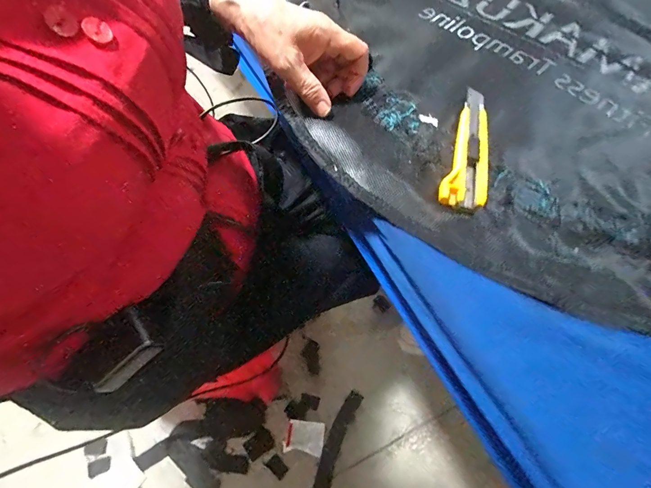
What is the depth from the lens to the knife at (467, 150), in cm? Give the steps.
Opposite edges: (480, 93), (447, 206)
Actual span parallel to the image plane ≈ 12.1 cm
Apparent span = √((480 - 447)² + (206 - 93)²) = 118 px
Focal length ≈ 330 px
Distance = focal length × actual span / apparent span = 330 × 12.1 / 118 = 33.8 cm
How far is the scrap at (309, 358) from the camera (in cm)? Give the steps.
Opposite edges: (309, 338), (311, 375)
Actual span parallel to the image plane ≈ 10.7 cm
Apparent span = √((311 - 309)² + (375 - 338)²) = 37 px
Distance = focal length × actual span / apparent span = 330 × 10.7 / 37 = 95.4 cm
